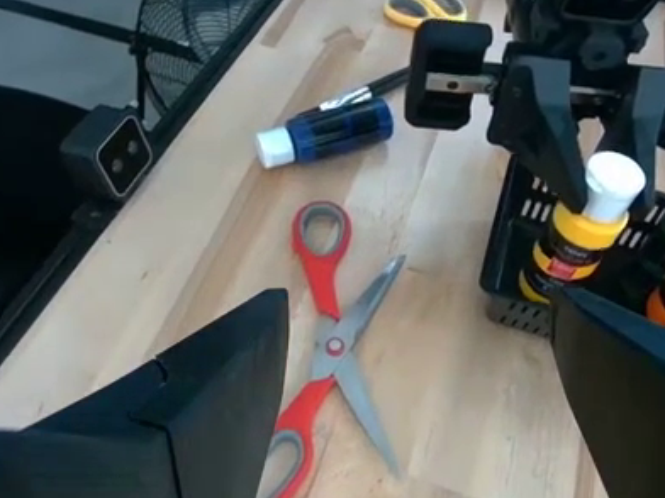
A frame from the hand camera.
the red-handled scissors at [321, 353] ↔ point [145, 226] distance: 14.9cm
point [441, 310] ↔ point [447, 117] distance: 11.8cm
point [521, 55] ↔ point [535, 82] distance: 2.6cm
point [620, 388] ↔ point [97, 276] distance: 32.9cm
